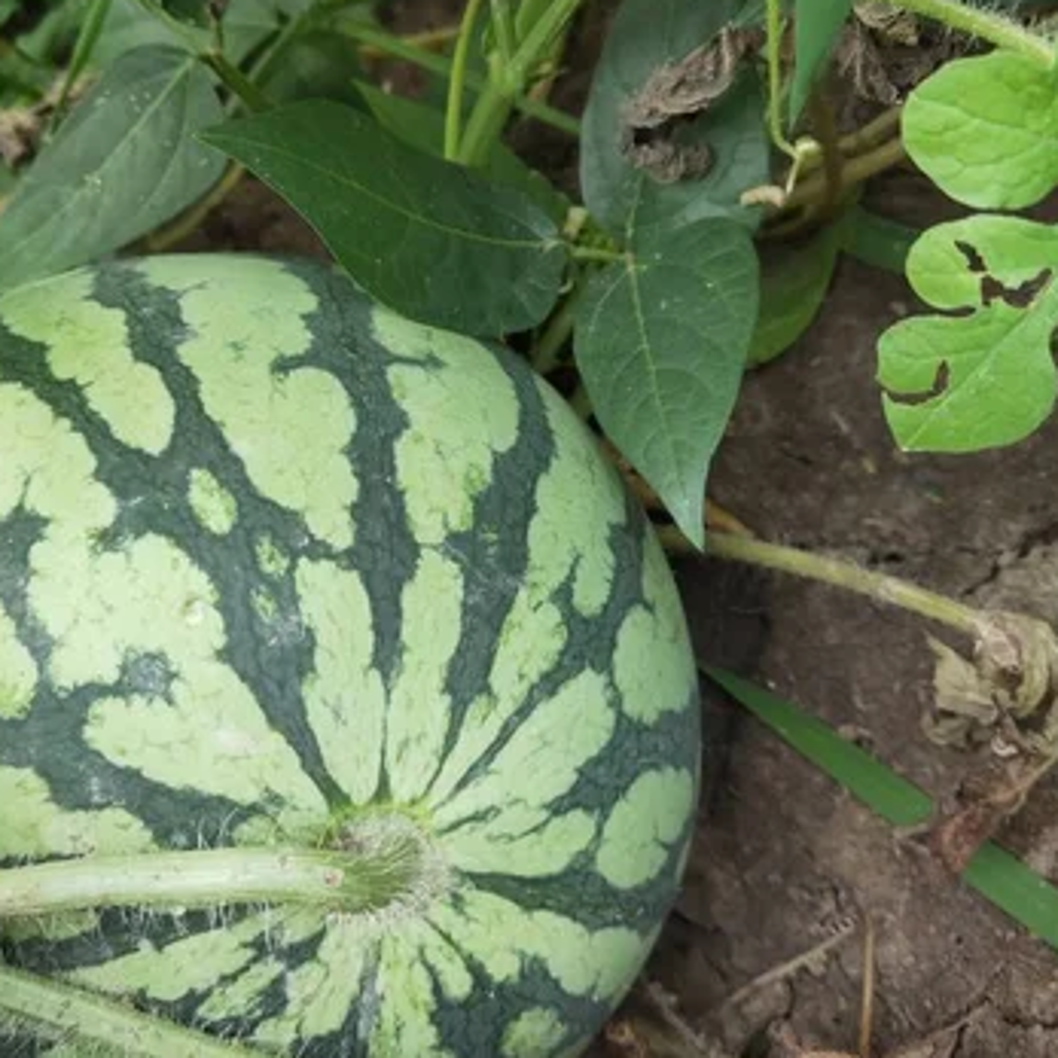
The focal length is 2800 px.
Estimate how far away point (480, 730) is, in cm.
60.4
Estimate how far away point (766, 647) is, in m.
0.757
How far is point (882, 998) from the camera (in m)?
0.713
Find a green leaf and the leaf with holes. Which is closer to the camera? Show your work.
Green leaf: at (407, 218), depth ~ 64.0 cm
Leaf with holes: at (1004, 251), depth ~ 54.7 cm
Compare the depths: 54.7 < 64.0
Answer: leaf with holes
